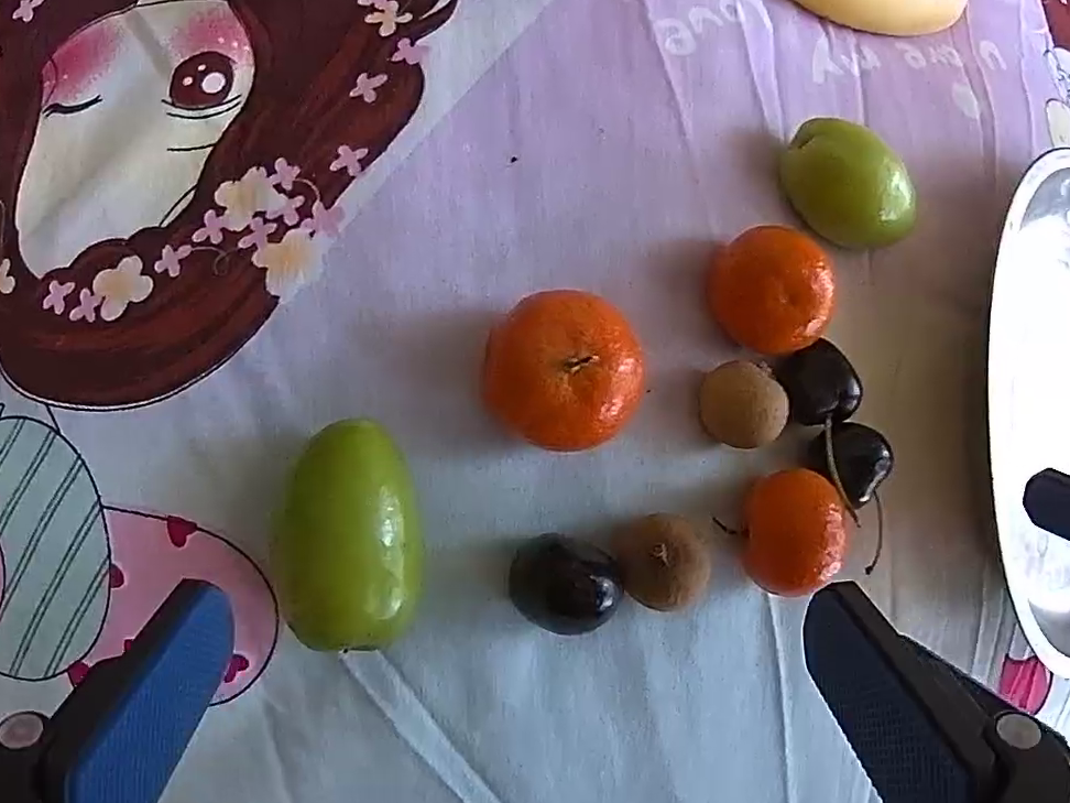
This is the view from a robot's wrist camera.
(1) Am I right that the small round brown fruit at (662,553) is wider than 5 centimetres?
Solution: nope
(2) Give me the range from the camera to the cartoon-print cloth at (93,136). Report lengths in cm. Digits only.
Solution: 15.8
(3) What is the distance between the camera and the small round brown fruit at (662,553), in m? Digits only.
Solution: 0.168
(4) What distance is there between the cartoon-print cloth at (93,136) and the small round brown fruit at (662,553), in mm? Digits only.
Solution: 199
